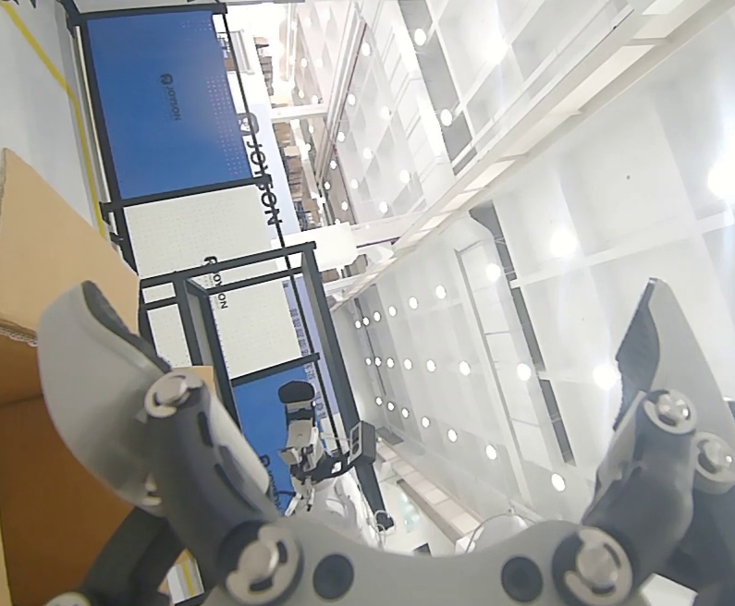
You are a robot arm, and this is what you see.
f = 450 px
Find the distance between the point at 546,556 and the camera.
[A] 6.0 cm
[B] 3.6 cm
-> A
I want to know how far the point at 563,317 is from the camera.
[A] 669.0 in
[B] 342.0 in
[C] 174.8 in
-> C
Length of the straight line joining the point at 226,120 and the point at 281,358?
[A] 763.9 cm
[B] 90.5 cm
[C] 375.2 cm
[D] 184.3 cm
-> D
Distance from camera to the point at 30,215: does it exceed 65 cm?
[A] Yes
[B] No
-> B
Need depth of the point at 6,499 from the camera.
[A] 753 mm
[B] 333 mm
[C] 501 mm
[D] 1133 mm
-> C
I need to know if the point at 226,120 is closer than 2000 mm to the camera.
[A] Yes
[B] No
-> B
